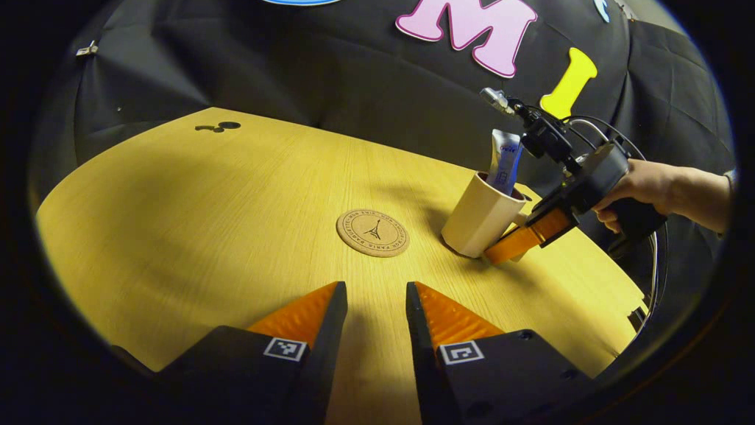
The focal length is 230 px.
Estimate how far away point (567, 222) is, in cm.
19.2
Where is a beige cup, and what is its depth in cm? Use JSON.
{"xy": [486, 213], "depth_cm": 26.3}
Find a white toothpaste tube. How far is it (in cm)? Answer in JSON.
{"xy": [505, 141], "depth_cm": 26.5}
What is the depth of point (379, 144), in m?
0.64
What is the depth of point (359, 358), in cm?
12.0
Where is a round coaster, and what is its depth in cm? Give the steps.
Pixel: (371, 231)
Edge pixels: (338, 219), (406, 246)
Size in the image = √((406 - 338)² + (246 - 219)²) = 73 px
Real size ≈ 8.7 cm
Distance from the camera = focal length · real size / size in the image = 230 · 8.7 / 73 = 27.4 cm
